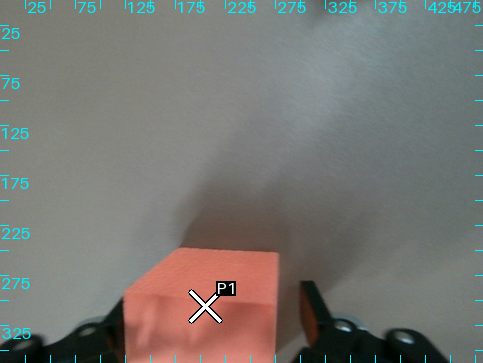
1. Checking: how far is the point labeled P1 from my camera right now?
Looks like 4.2 inches.
